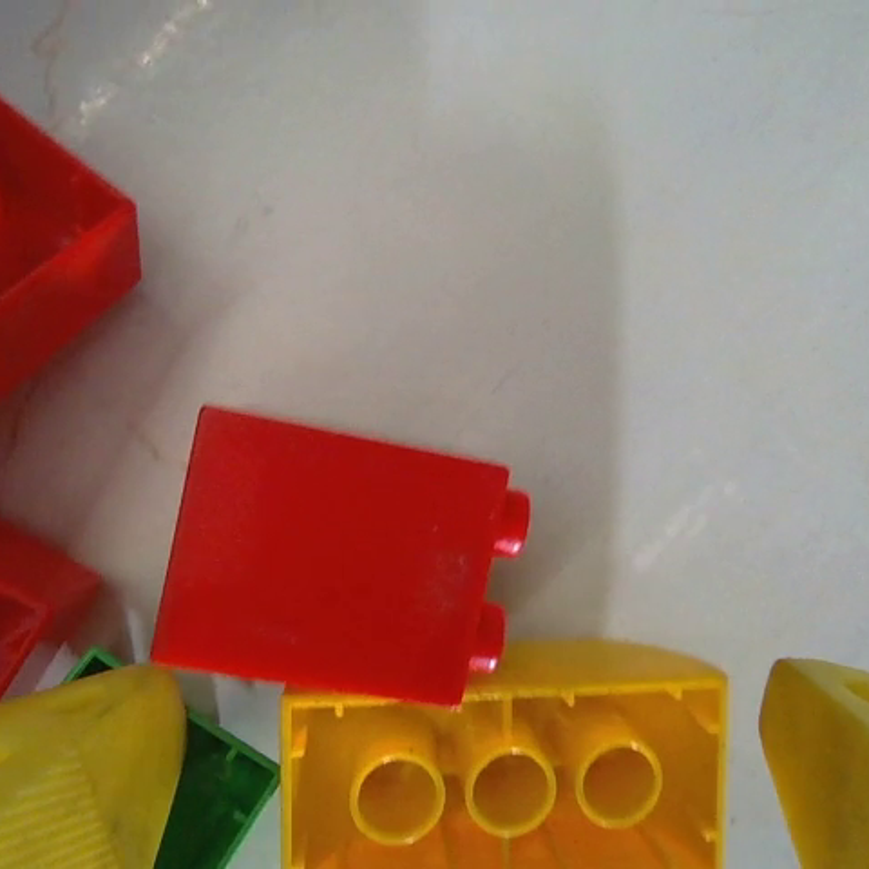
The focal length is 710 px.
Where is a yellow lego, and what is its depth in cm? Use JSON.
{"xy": [576, 759], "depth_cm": 9.8}
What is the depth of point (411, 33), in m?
0.115
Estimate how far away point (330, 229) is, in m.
0.114
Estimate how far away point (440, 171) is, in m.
0.117
